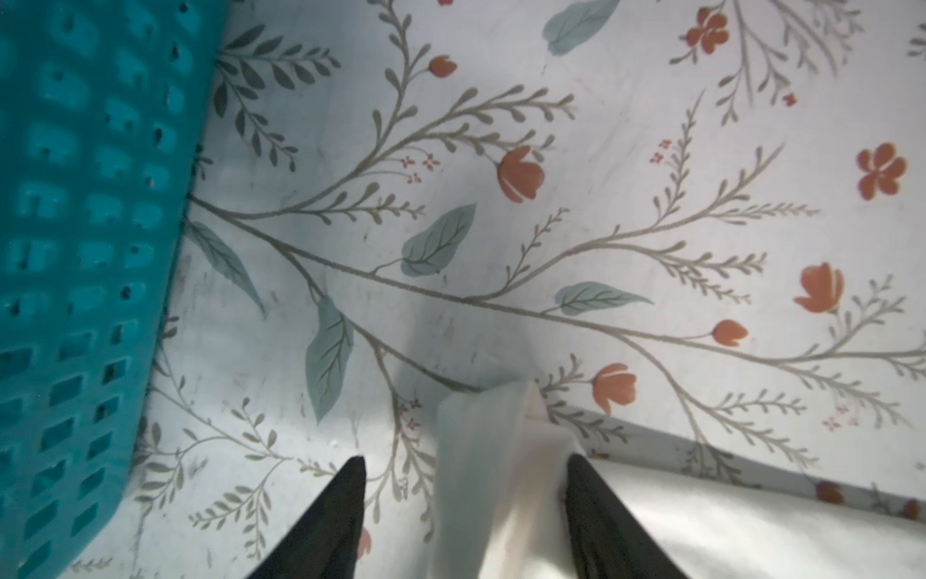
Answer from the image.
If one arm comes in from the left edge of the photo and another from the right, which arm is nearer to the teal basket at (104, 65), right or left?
Left

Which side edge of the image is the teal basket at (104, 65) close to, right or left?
Left

